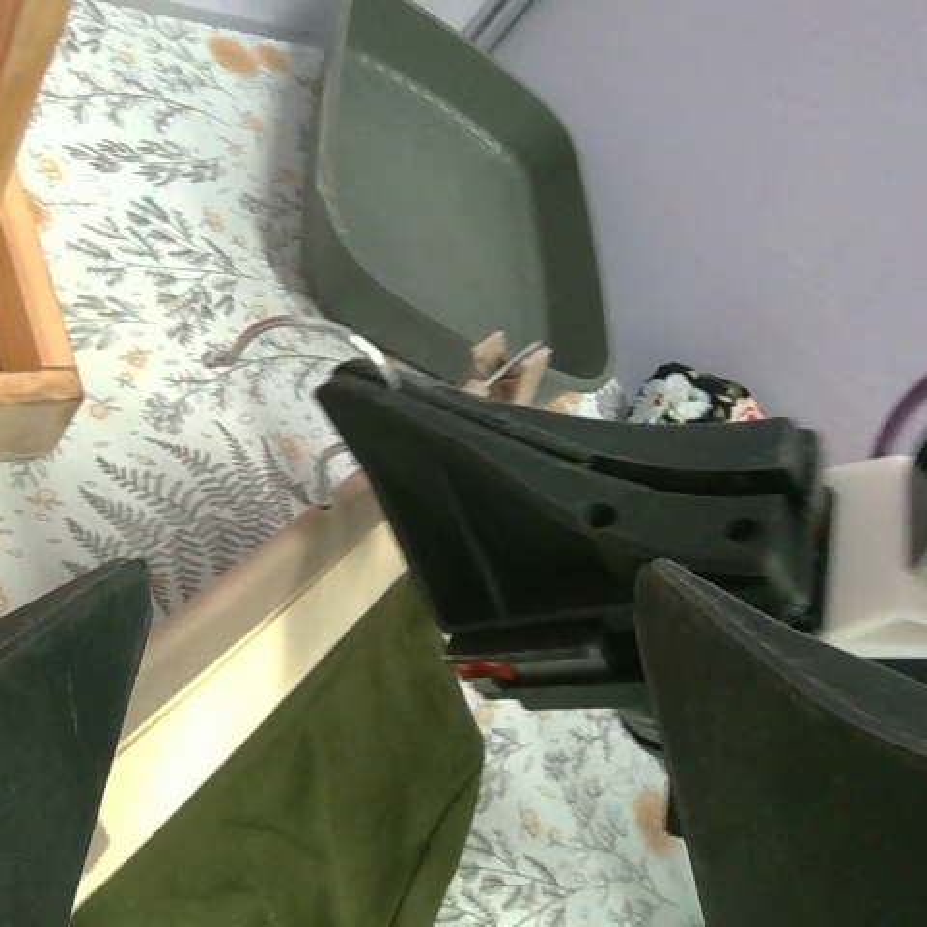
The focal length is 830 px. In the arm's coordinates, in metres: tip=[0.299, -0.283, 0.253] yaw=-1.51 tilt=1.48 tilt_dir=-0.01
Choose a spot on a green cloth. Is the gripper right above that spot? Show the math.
Green cloth: pixel (313, 841)
Going straight down, the gripper lands at: (169, 718)
Gap right in the image ≈ 0.130 m
Gap up in the image ≈ 0.004 m
Image right, in the arm's axes = (cos(yaw), sin(yaw)) = (cos(-1.51), sin(-1.51)) = (0.061, -0.998)
Image up, in the arm's axes = (-sin(yaw), cos(yaw)) = (0.998, 0.061)
Move = gap right * image right + gap up * image up = 0.130 * (0.061, -0.998) + 0.004 * (0.998, 0.061) = (0.012, -0.129) m
Goal = tip + move = (0.299, -0.283) + (0.012, -0.129) = (0.311, -0.412) m
Distance to move = sqrt(0.012^2 + (-0.129)^2) = 0.130 m
Lined up (within 0.02 m)? 0.130 >= 0.02, so no
